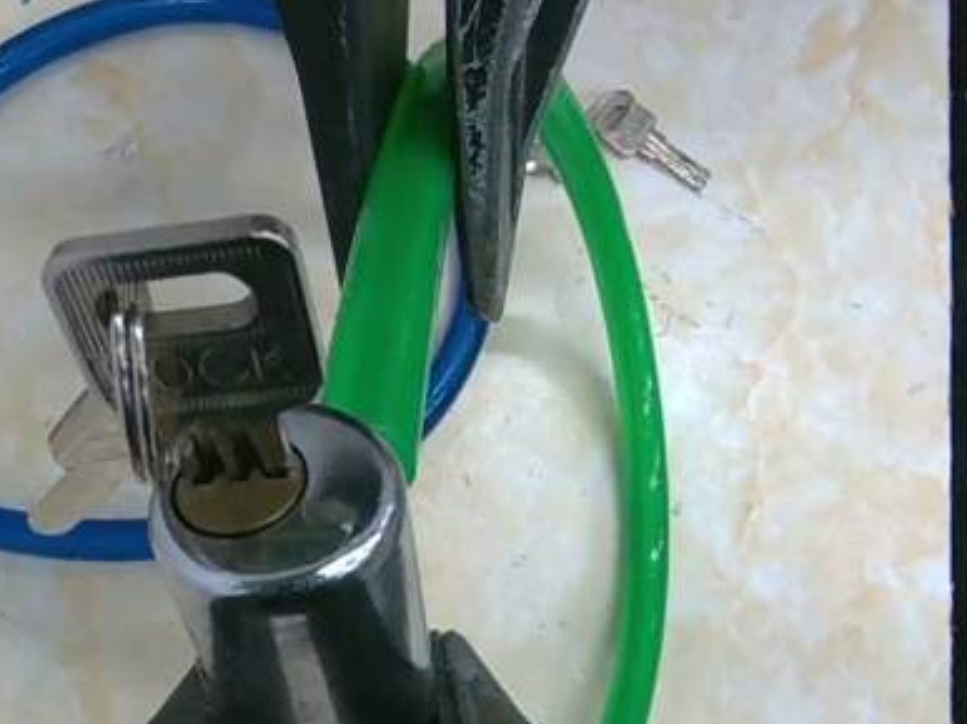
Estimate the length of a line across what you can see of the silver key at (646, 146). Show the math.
Physical size ~ 4.0 cm
Edges: (598, 98), (686, 186)
Size in the image = sqrt((686 - 598)**2 + (186 - 98)**2) = 124 px
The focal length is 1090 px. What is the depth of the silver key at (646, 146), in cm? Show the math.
Depth = focal length * physical size / size in the image = 1090 * 4.0 / 124 = 35.2 cm
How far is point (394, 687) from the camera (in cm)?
10.7
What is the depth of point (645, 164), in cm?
34.8
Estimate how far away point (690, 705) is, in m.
0.32
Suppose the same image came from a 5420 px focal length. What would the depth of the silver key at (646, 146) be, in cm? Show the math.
Depth = focal length * physical size / size in the image = 5420 * 4.0 / 124 = 174.8 cm
